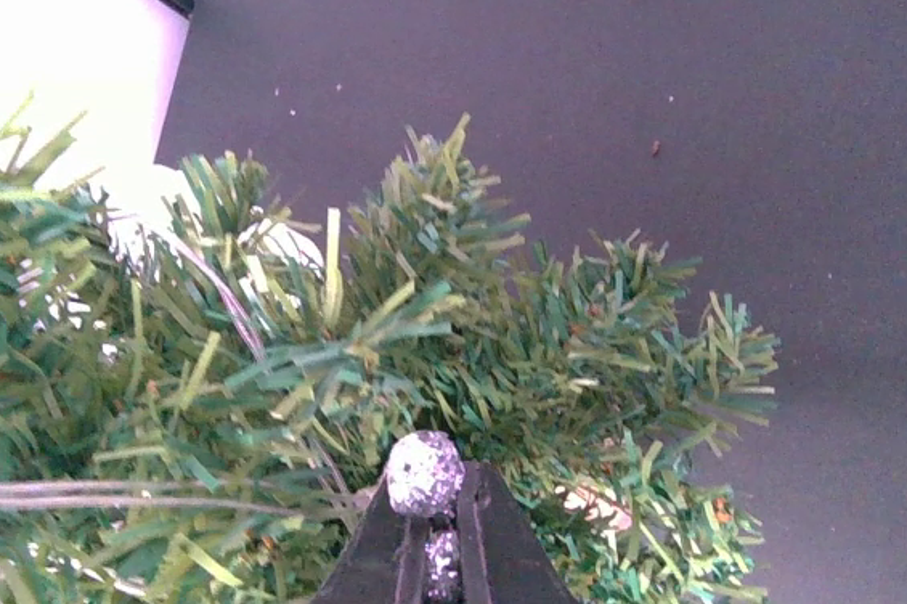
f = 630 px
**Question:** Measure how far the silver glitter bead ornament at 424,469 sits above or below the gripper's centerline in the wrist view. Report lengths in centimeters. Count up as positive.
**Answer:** 2.0

